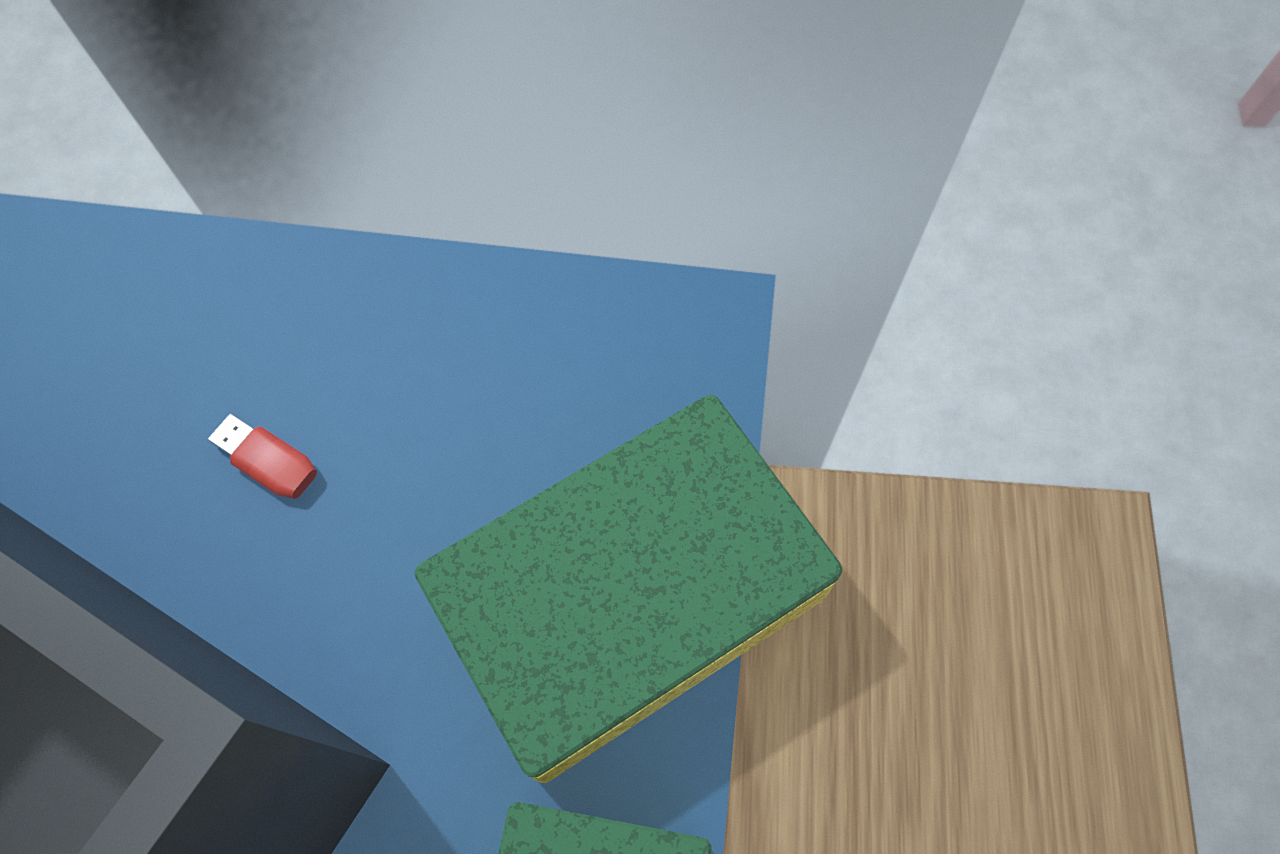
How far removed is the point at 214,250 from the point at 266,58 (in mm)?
320

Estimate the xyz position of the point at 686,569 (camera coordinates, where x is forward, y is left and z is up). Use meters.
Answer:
(0.300, -0.014, -0.044)

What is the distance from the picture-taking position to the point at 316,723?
0.29 metres

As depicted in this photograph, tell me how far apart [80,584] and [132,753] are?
87 millimetres

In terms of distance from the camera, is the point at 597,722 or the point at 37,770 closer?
the point at 597,722

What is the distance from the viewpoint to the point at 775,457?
1.22 m

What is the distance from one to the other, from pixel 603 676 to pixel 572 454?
92 millimetres

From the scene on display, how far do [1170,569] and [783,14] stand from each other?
1004 millimetres

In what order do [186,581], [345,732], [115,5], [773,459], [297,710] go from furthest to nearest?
[773,459] > [115,5] > [186,581] > [345,732] > [297,710]

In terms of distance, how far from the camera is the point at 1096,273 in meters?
1.43

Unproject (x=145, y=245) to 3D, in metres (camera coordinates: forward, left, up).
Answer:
(0.390, 0.199, 0.073)

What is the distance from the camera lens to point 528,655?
0.952 feet

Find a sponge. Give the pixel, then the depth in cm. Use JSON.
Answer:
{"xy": [626, 585], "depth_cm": 29.8}

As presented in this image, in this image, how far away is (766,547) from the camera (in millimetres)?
303

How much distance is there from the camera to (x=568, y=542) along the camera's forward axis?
0.30 meters

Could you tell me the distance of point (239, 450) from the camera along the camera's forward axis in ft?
1.13

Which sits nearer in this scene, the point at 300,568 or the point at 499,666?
the point at 499,666

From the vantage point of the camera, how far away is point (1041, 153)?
59.92 inches
